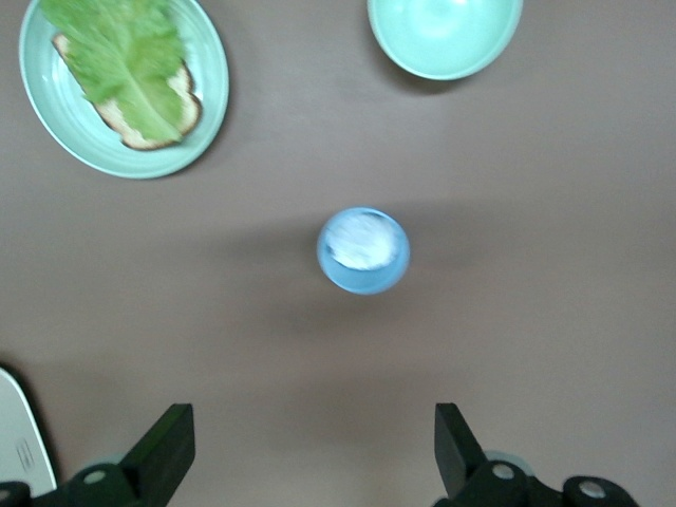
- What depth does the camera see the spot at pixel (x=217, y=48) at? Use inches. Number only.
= 15.9
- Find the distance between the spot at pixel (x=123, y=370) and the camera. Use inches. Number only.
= 20.0
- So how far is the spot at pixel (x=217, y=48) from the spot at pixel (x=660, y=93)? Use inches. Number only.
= 18.6
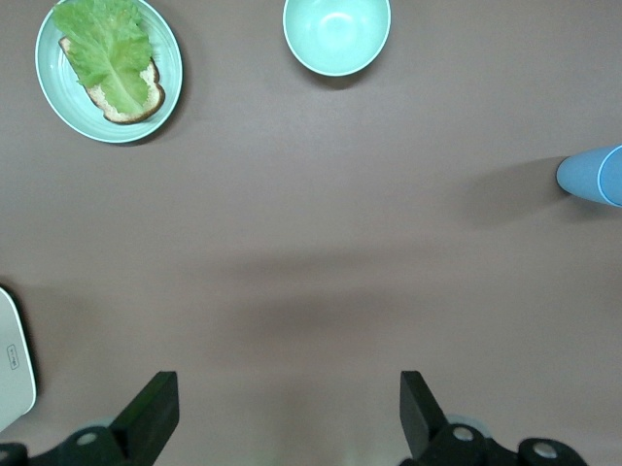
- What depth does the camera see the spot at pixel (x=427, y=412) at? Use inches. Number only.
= 4.6
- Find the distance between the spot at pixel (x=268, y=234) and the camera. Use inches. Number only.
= 22.6
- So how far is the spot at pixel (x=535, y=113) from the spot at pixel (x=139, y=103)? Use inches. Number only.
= 22.1
